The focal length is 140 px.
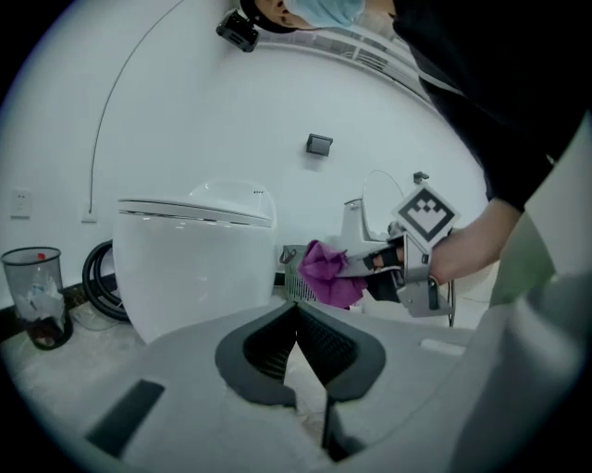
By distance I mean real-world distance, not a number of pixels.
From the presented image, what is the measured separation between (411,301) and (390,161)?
142.0 centimetres

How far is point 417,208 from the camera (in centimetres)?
13.1

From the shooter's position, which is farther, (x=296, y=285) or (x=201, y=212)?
(x=296, y=285)

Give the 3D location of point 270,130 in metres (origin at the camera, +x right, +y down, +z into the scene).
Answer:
(-0.197, -0.799, 0.923)

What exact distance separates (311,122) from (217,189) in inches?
36.81

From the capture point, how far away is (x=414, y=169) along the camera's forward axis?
1.126 metres

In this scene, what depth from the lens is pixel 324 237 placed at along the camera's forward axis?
1.015 meters

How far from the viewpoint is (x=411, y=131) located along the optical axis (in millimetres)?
1115

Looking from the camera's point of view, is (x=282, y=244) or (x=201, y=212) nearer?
(x=201, y=212)

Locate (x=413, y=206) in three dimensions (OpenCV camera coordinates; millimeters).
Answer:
(139, -33, 134)

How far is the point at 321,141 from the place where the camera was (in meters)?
0.890

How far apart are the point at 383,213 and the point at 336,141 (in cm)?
72.6

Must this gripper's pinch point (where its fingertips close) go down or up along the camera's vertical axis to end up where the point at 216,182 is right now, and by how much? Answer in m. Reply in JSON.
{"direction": "up", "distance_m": 0.303}

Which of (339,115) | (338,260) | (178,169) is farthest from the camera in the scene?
(339,115)

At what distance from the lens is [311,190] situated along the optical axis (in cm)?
99.2

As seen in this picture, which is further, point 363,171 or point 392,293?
point 363,171

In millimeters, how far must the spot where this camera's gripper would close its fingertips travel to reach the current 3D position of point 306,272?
107

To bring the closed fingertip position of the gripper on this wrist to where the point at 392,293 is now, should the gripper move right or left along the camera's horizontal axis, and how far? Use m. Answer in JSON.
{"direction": "right", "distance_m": 0.142}

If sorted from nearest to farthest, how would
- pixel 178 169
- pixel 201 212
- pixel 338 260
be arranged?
pixel 201 212
pixel 338 260
pixel 178 169

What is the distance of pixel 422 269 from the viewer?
0.395 ft

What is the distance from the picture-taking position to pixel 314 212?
1001mm

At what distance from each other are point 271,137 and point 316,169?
42.9 cm

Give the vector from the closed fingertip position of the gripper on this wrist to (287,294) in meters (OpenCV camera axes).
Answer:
(-0.059, 0.294, 0.653)

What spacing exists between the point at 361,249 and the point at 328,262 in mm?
522

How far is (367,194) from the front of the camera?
0.681 meters

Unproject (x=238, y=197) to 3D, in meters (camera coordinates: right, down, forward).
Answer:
(-0.264, -0.168, 0.598)

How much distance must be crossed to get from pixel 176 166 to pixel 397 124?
2.167 metres
